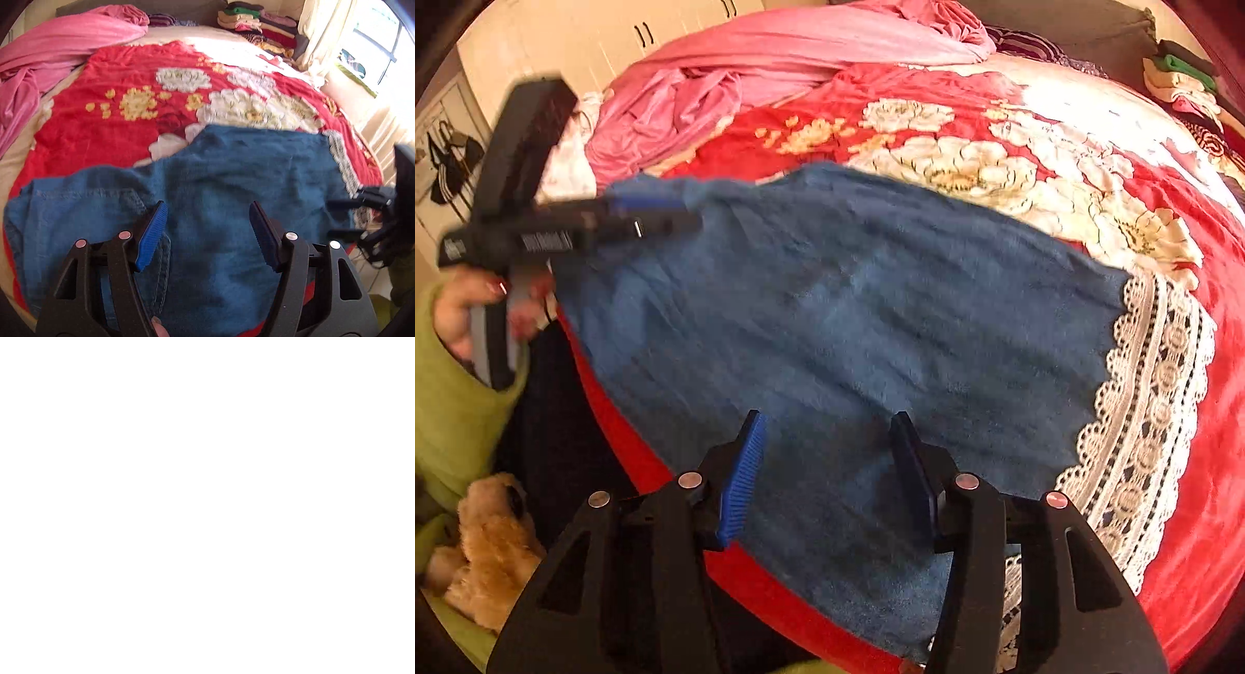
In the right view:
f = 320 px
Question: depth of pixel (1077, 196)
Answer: 17.8 cm

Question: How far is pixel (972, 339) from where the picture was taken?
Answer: 12.7 cm

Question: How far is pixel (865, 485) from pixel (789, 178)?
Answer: 21.4 cm

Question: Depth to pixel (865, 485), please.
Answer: 11.1 cm

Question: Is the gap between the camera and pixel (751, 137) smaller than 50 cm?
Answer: yes

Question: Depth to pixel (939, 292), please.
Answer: 14.2 cm

